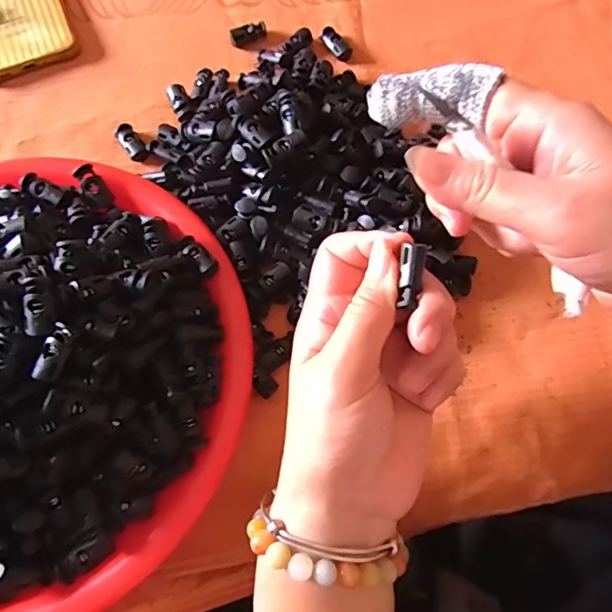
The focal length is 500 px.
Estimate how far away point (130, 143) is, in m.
0.34
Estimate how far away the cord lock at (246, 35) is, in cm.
37.2
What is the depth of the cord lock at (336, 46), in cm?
36.8
